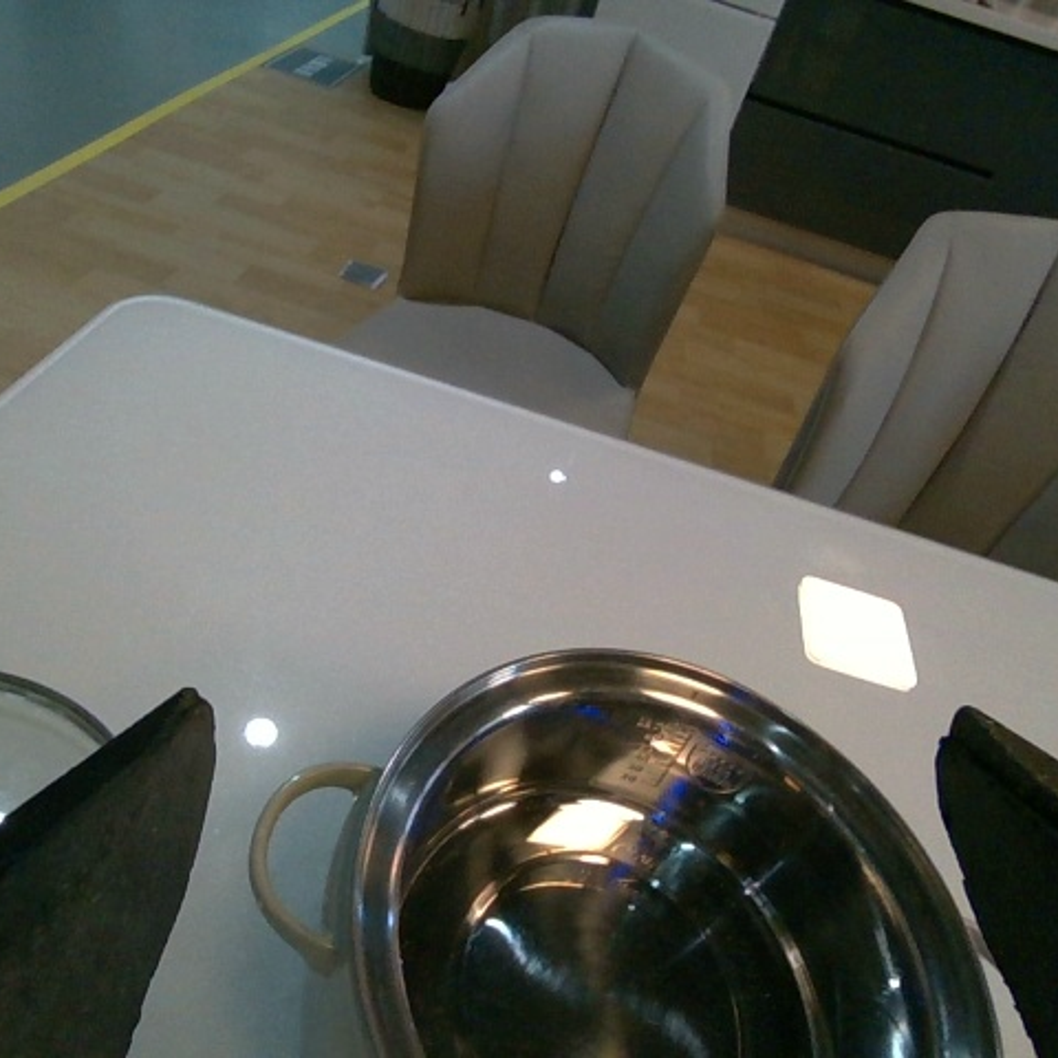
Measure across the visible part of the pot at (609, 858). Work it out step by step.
Real size ≈ 27.6 cm
Edges: (252, 856), (922, 852)
Size in pixels = √((922 − 252)² + (856 − 852)²) = 670 px
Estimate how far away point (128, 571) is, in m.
0.557
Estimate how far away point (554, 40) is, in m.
1.360
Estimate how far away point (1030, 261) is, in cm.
108.8
